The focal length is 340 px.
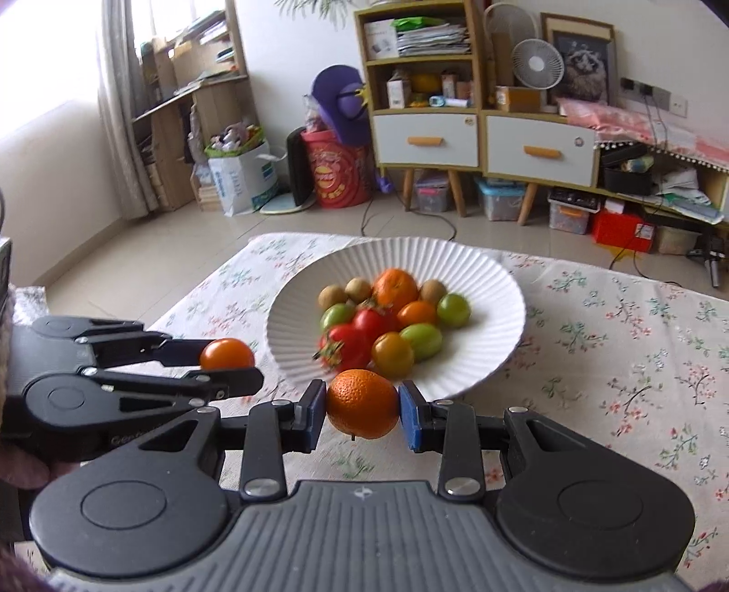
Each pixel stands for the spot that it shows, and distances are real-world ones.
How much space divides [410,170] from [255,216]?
2.494ft

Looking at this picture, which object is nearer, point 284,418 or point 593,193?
point 284,418

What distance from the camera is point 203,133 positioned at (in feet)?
4.57

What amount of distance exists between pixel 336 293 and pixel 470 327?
0.12 metres

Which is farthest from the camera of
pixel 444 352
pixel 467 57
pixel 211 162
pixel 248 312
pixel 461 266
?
pixel 211 162

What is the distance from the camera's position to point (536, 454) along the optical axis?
2.48 inches

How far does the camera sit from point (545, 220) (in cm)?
109.7

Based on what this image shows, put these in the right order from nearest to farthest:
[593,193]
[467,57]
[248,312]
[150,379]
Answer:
[150,379] → [248,312] → [467,57] → [593,193]

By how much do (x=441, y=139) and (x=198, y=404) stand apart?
1.11 metres

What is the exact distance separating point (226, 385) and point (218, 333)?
0.18 meters

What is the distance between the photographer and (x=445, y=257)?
0.33 m

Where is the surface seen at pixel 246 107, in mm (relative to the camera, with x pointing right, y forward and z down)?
(-628, 1533, -1100)

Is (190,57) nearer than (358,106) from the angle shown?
No

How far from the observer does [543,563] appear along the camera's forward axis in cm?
3.4

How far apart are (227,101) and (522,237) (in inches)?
61.59

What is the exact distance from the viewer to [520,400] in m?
0.22

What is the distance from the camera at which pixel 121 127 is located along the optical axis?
4.833 ft

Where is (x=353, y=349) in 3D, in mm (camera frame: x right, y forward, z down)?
(-5, 223, 26)

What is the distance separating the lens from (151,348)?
184 mm

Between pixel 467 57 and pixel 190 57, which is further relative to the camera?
pixel 190 57

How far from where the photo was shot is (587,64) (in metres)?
0.76

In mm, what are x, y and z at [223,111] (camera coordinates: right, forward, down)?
(-719, 1440, -1033)

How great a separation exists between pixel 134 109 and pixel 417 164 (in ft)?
6.38
